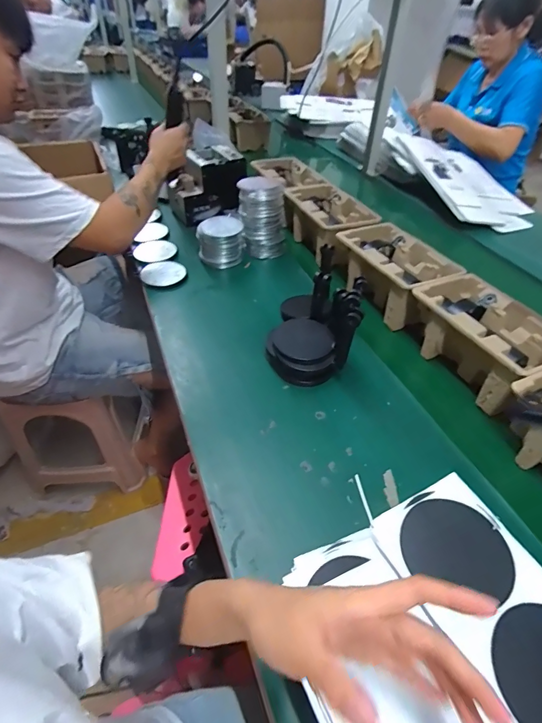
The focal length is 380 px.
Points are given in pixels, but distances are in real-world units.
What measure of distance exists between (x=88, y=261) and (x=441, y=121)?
1357 mm

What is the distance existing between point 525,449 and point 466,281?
30.8 cm

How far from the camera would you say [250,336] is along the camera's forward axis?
68.0cm

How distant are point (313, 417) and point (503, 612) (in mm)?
311

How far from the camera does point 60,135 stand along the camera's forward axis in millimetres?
1596

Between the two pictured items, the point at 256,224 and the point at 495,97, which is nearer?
the point at 256,224

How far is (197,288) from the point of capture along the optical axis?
2.647 feet

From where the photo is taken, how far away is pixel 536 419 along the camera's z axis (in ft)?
1.08

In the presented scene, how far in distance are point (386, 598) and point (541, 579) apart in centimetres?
19.1

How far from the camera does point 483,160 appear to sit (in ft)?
4.63

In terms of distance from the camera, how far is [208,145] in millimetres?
1050

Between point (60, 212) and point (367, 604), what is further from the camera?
point (60, 212)

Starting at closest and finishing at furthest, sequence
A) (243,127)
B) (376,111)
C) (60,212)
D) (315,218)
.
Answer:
1. (60,212)
2. (315,218)
3. (376,111)
4. (243,127)

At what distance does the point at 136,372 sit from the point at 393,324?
1.931 ft

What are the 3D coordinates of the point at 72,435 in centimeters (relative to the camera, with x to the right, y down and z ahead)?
(-77.4, 28.8, 148.6)

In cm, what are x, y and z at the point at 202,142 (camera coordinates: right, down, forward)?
(-18.8, -59.8, 103.9)

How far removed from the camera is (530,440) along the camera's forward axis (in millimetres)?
500

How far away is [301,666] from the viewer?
0.22 metres

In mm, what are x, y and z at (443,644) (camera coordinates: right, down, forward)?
(104, 170, 229)

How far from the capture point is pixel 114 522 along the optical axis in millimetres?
1193

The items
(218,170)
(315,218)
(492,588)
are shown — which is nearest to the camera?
(492,588)

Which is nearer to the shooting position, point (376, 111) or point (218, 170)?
point (218, 170)

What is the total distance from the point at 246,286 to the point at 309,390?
0.32 metres
